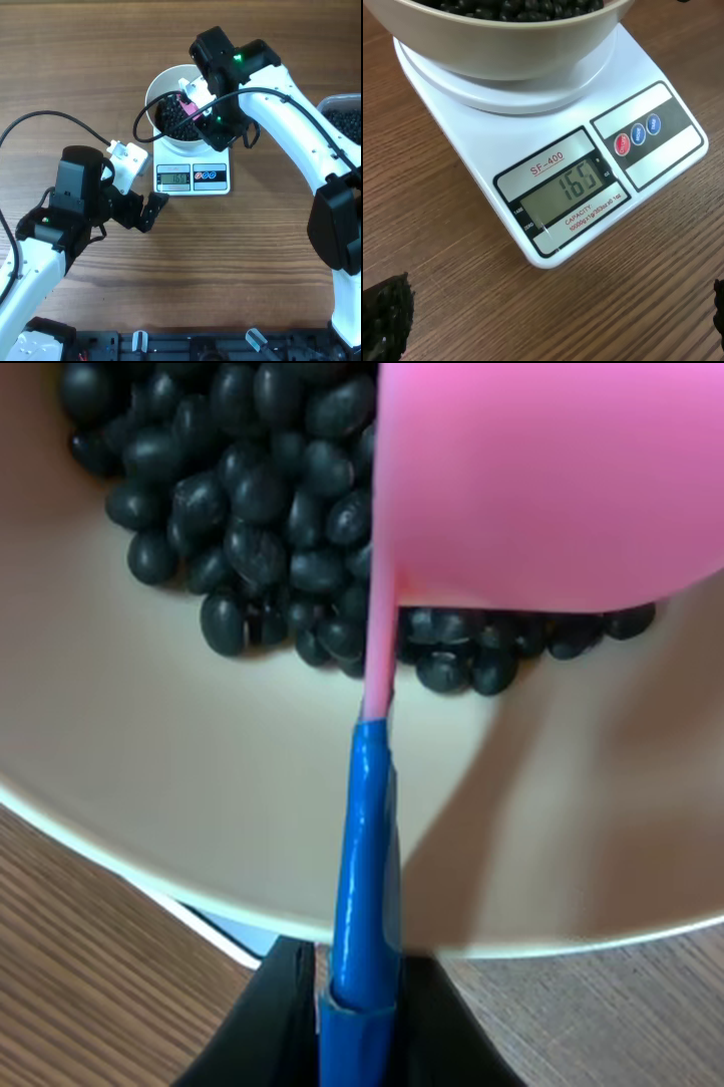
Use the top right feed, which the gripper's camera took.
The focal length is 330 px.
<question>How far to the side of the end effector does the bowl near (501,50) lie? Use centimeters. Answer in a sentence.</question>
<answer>The side offset from the fingertips to the bowl near (501,50) works out to 2.9 centimeters left.</answer>
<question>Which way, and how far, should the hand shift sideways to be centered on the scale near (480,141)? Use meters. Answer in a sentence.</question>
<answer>The sideways correction needed to align the end effector with the scale near (480,141) is 0.053 meters left.</answer>
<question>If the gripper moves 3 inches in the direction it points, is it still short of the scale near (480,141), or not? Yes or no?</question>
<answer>yes</answer>
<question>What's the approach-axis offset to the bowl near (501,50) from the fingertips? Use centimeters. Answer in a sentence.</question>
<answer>Ignoring sideways offset, the bowl near (501,50) is ahead of the fingertips along the gripper's pointing direction by 7.6 centimeters.</answer>
